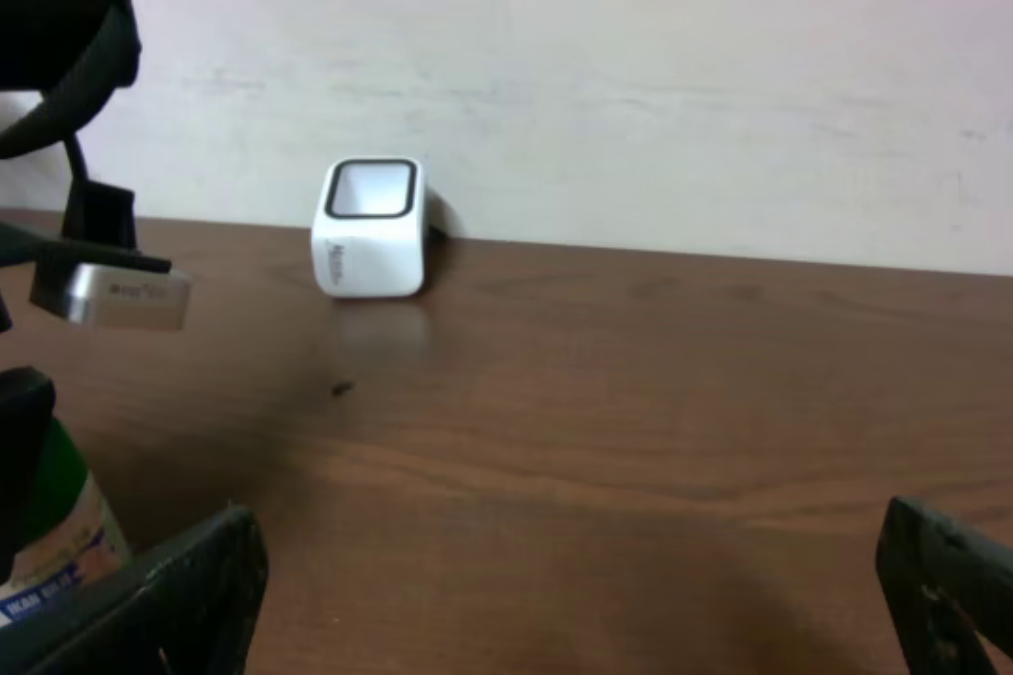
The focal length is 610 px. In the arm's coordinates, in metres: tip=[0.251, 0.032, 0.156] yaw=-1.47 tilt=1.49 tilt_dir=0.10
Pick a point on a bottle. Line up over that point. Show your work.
Bottle: pixel (32, 546)
Going straight down, the gripper lands: below the picture
Error right in the picture ≈ -0.187 m
Error up in the picture ≈ 0.083 m
Picture right, in the arm's axes = (cos(yaw), sin(yaw)) = (cos(-1.47), sin(-1.47)) = (0.101, -0.995)
Picture up, in the arm's axes = (-sin(yaw), cos(yaw)) = (0.995, 0.101)
Move = error right × picture right + error up × picture up = -0.187 × (0.101, -0.995) + 0.083 × (0.995, 0.101) = (0.064, 0.194) m
New position = tip + move = (0.251, 0.032) + (0.064, 0.194) = (0.315, 0.226) m
Length of the move = √(0.064² + 0.194²) = 0.204 m
Lined up before the move (within 0.02 m)? 0.204 ≥ 0.02, so no
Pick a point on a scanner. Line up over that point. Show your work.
Scanner: pixel (370, 231)
Going straight down, the gripper lands: below the picture
Error right in the picture ≈ -0.150 m
Error up in the picture ≈ 0.391 m
Picture right, in the arm's axes = (cos(yaw), sin(yaw)) = (cos(-1.47), sin(-1.47)) = (0.101, -0.995)
Picture up, in the arm's axes = (-sin(yaw), cos(yaw)) = (0.995, 0.101)
Move = error right × picture right + error up × picture up = -0.150 × (0.101, -0.995) + 0.391 × (0.995, 0.101) = (0.374, 0.189) m
New position = tip + move = (0.251, 0.032) + (0.374, 0.189) = (0.625, 0.221) m
Length of the move = √(0.374² + 0.189²) = 0.419 m
Lined up before the move (within 0.02 m)? 0.419 ≥ 0.02, so no
